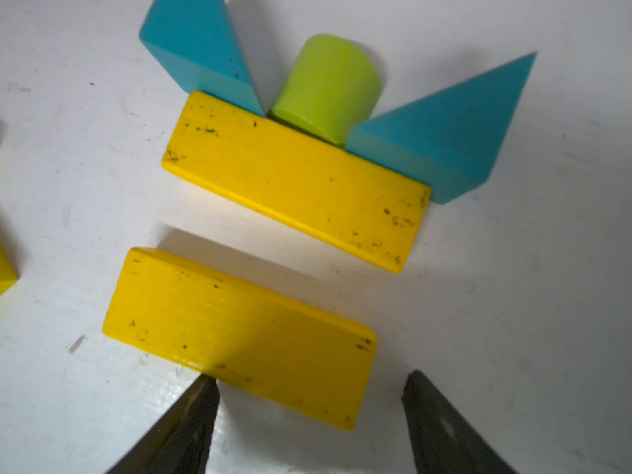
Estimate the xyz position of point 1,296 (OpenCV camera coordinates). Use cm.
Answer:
(-12.8, 2.2, 10.5)

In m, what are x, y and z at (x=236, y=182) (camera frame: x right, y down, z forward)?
(-0.027, -0.018, 0.091)

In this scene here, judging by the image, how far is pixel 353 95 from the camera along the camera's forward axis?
0.309 feet

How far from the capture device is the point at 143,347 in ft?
0.292

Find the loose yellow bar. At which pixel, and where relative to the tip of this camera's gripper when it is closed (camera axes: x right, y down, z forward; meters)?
(237, 327), offset (-0.025, -0.022, -0.007)

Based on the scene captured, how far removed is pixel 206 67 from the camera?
8.0 cm

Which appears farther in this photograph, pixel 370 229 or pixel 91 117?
pixel 91 117

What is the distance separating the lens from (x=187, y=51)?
80 mm

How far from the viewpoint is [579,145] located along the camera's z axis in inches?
4.09

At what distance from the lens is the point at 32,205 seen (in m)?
0.107

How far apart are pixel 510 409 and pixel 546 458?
1.9cm

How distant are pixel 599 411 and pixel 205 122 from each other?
169 millimetres

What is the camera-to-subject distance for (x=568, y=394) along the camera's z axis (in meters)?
0.098

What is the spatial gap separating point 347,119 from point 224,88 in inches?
1.69

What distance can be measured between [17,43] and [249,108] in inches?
4.53

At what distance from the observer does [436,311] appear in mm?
101
